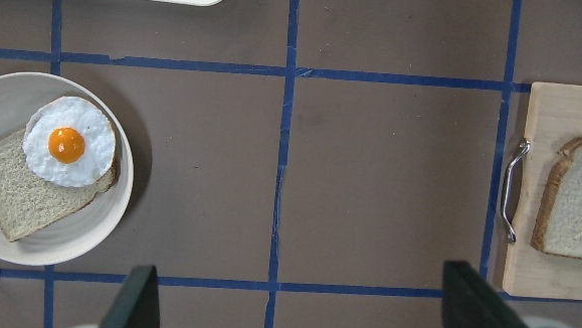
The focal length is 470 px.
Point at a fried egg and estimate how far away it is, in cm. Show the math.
Position in the image: (69, 137)
Edge pixels: (25, 132), (114, 150)
Apparent size = √((114 - 25)² + (150 - 132)²) = 91 px
Actual size ≈ 8.7 cm
Depth = focal length × actual size / apparent size = 470 × 8.7 / 91 = 44.9 cm
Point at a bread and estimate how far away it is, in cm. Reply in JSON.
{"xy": [24, 202], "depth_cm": 46.8}
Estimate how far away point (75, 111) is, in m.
0.460
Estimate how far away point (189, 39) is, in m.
0.481
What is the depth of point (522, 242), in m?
0.504
